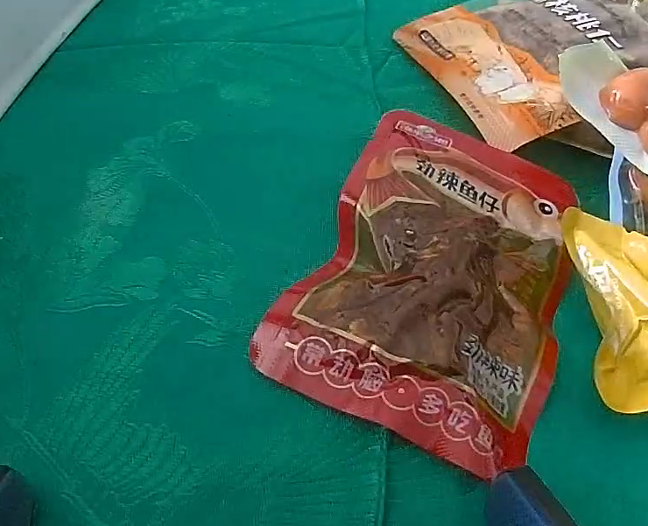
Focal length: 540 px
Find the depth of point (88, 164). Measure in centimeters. It's roughly 17.8 cm from the lens.
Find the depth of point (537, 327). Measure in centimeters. It's roughly 13.7 cm from the lens.
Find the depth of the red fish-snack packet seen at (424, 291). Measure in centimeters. It's roughly 13.8 cm from the lens.
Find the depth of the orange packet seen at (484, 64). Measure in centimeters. It's roughly 21.1 cm from the lens.
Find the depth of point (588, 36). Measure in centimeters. It's roughly 20.8 cm from the lens.
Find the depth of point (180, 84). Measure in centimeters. It's roughly 21.7 cm from the lens.
